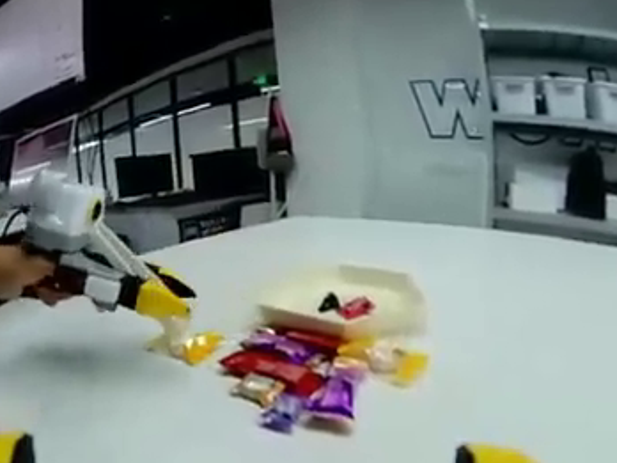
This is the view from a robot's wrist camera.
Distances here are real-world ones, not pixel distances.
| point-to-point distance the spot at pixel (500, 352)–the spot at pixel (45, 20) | 1.06m |
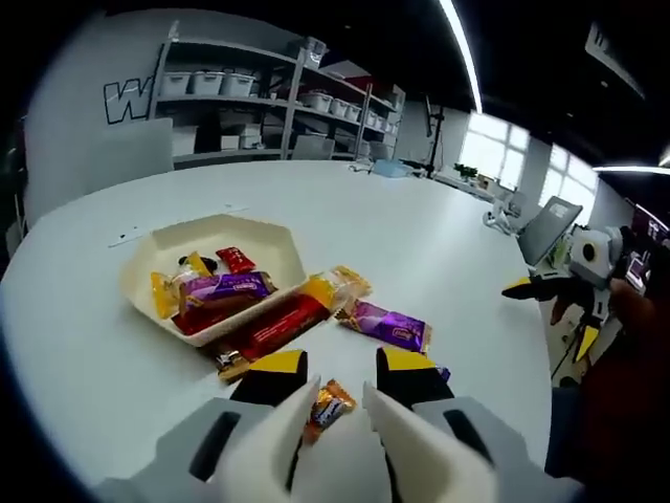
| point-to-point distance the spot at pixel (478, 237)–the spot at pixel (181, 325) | 0.63m |
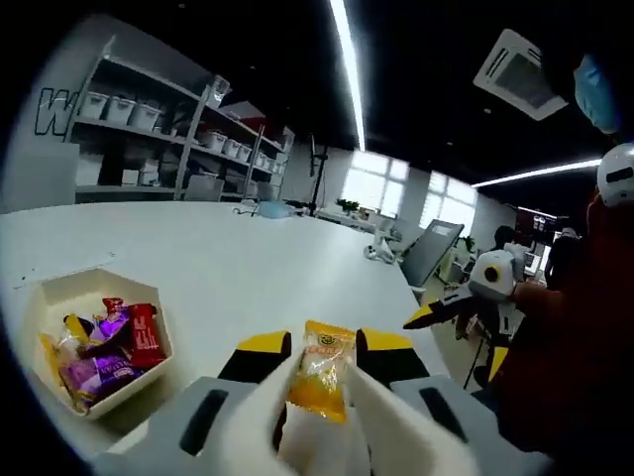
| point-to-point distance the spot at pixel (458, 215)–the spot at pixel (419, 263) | 5.19m |
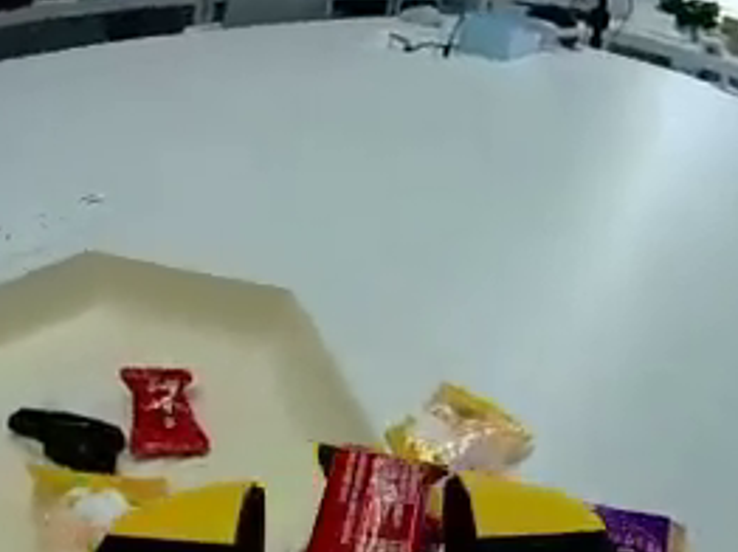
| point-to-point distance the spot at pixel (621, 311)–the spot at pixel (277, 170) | 0.29m |
